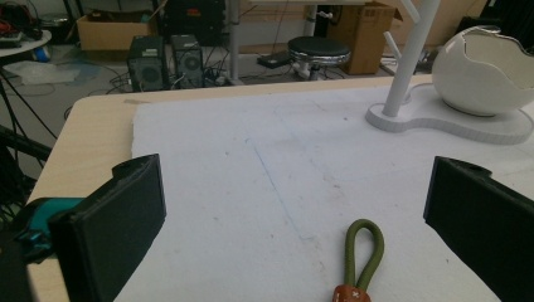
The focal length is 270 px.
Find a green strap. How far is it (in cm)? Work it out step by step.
Pixel: (362, 223)
Edge pixels: (345, 254), (381, 255)
Size in pixels = sqrt((381 - 345)^2 + (255 - 254)^2) = 36 px
Real size: about 2.7 cm
Depth = focal length * real size / size in pixels = 270 * 2.7 / 36 = 20.2 cm
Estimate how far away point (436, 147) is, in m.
0.341
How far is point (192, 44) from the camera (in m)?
1.609
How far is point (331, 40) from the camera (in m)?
1.446
